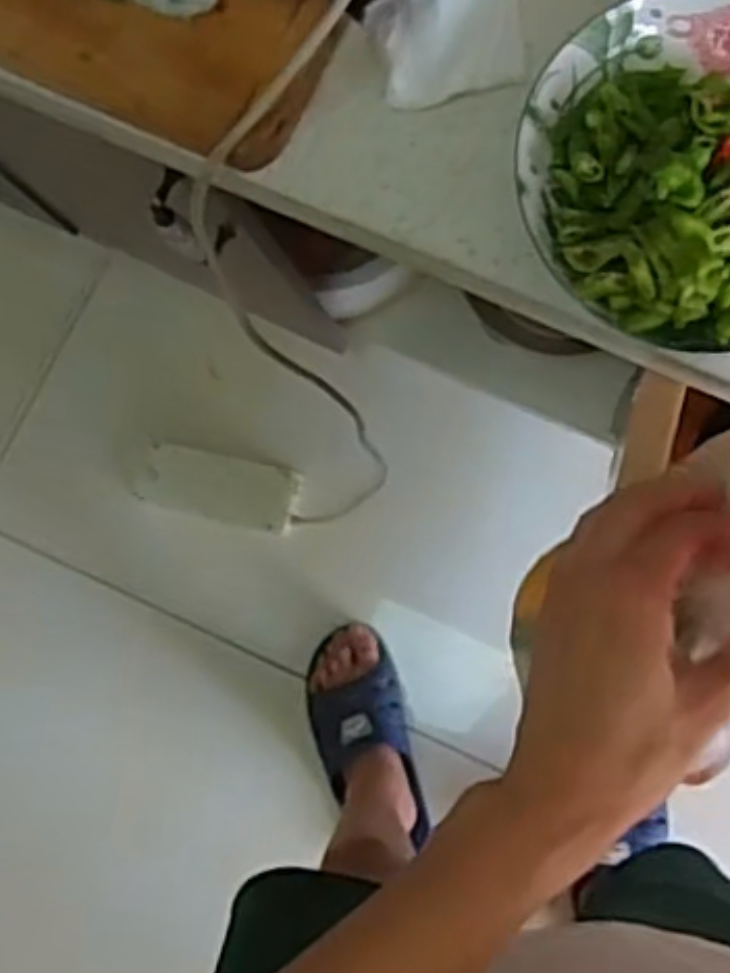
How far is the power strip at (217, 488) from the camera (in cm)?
138.0
